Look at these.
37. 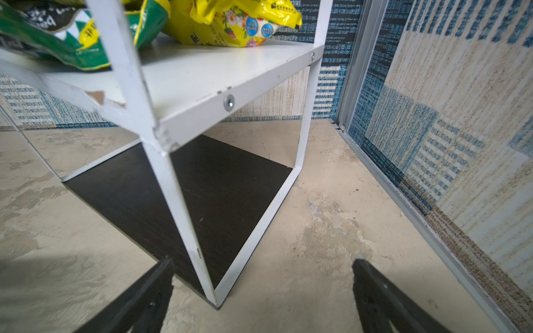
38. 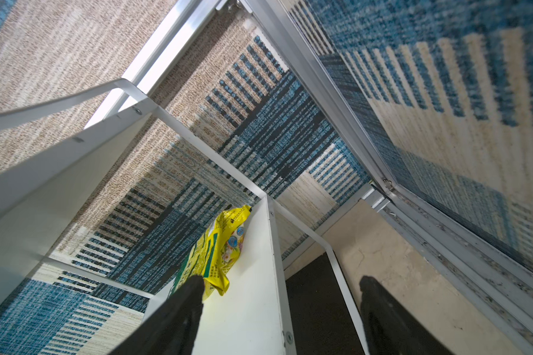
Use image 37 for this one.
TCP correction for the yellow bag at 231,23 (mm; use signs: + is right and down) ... -29, -117
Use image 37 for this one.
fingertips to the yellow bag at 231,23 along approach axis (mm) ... 130
